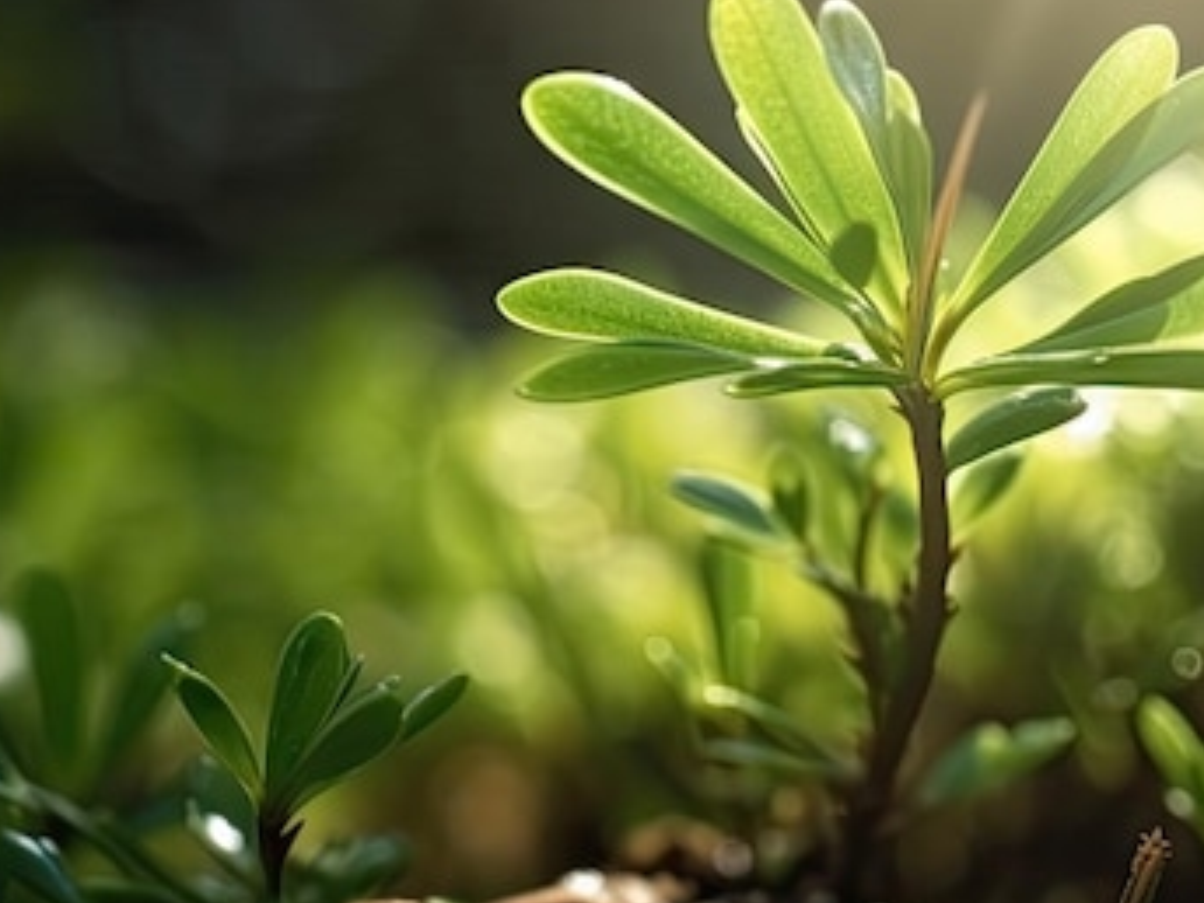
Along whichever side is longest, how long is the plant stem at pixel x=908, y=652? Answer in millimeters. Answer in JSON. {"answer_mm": 44}
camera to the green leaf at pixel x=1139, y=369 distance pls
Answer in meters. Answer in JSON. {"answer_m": 0.281}
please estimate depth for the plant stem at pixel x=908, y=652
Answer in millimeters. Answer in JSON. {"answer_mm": 302}
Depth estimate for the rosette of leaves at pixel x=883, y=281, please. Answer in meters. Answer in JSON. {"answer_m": 0.290}
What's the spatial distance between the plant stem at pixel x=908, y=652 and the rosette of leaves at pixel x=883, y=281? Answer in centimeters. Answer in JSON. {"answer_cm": 3.3}
